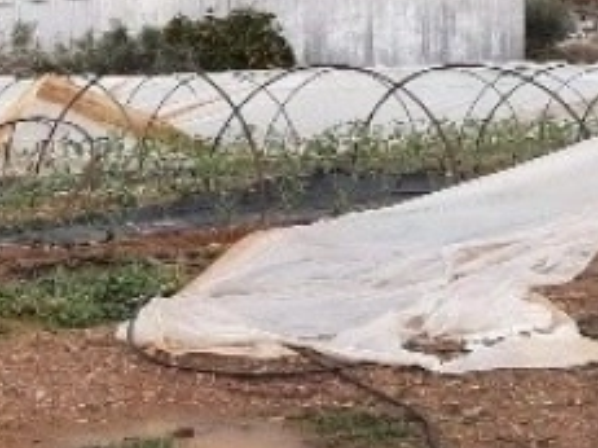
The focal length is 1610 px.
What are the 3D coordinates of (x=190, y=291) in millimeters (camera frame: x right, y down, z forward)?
(-633, 393, 9446)

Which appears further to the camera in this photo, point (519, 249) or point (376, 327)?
point (519, 249)

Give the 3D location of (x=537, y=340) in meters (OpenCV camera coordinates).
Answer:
(1.19, 0.58, 8.57)

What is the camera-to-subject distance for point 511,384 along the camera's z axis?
788 centimetres

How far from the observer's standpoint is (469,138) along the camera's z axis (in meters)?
20.6

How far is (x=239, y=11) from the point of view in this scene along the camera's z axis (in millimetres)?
32645

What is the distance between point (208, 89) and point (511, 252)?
11224 mm

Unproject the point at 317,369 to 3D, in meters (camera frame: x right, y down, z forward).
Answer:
(0.08, 0.72, 8.17)

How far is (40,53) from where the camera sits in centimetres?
3837

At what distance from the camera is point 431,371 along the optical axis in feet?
26.6

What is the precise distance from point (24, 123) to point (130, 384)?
10178 mm

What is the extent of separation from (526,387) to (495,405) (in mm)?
418

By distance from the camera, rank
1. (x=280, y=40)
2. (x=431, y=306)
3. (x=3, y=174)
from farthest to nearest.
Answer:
(x=280, y=40), (x=3, y=174), (x=431, y=306)

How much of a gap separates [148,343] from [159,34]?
25278 millimetres

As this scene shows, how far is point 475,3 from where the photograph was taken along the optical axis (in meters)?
37.1

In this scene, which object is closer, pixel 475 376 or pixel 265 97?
pixel 475 376

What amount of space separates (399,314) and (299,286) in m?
0.80

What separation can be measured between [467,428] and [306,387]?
1.02 meters

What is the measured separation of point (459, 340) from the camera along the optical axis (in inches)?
345

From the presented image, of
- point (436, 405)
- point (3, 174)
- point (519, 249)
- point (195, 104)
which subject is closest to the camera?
point (436, 405)

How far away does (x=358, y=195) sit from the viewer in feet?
52.2

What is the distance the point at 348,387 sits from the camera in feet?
25.7
